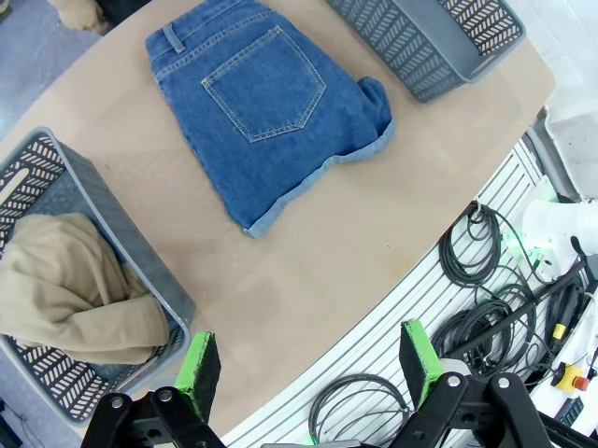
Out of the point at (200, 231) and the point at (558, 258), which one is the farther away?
Of the point at (200, 231) and the point at (558, 258), the one farther from the camera is the point at (558, 258).
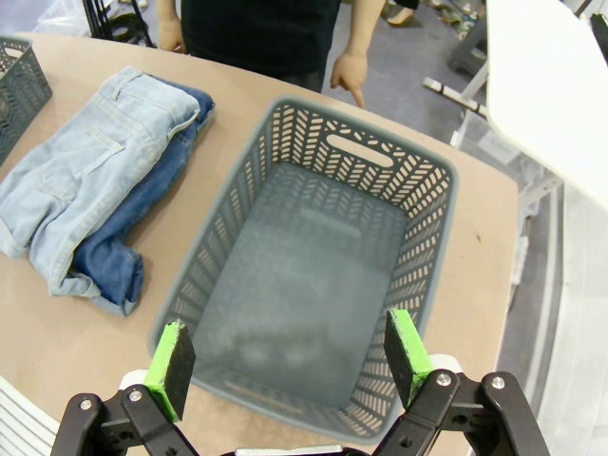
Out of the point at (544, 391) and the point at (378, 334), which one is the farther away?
Of the point at (544, 391) and the point at (378, 334), the one farther from the camera is the point at (544, 391).
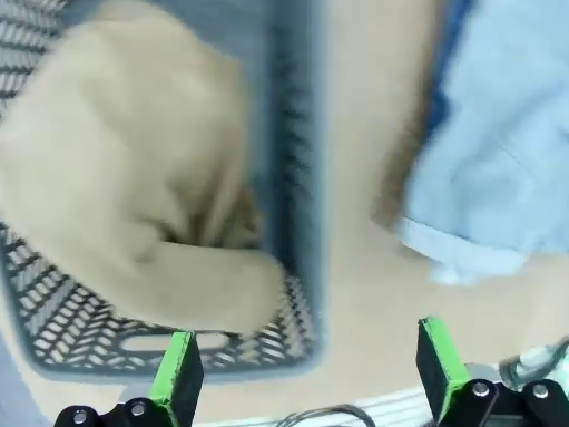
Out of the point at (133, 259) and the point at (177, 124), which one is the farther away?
Of the point at (133, 259) and the point at (177, 124), the one farther from the camera is the point at (177, 124).
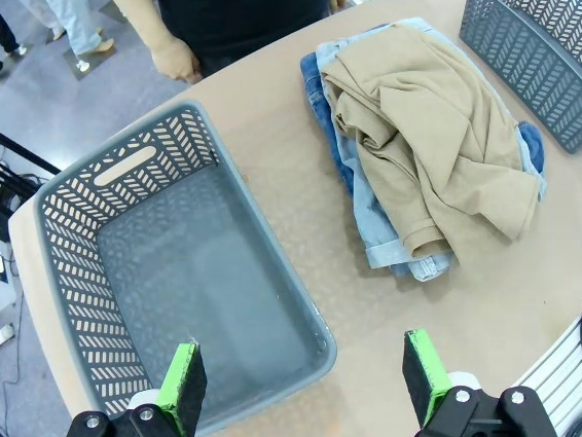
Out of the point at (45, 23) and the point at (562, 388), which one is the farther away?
Of the point at (45, 23) and the point at (562, 388), the one farther from the camera is the point at (45, 23).
